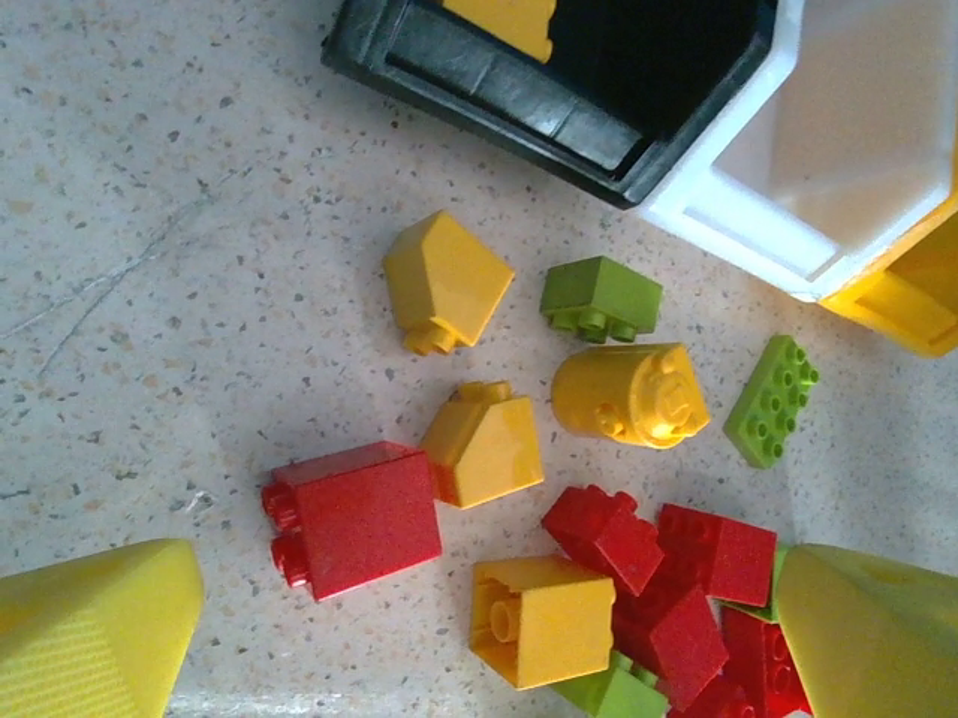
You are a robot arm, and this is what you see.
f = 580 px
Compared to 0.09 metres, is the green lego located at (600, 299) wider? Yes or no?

no

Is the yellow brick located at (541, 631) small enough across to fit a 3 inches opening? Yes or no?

yes

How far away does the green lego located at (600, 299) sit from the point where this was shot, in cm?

about 20.4 centimetres

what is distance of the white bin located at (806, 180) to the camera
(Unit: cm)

about 28.4 centimetres

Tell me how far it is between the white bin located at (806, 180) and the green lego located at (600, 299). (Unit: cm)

about 15.8 centimetres

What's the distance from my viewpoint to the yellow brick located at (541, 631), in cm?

about 18.8 centimetres

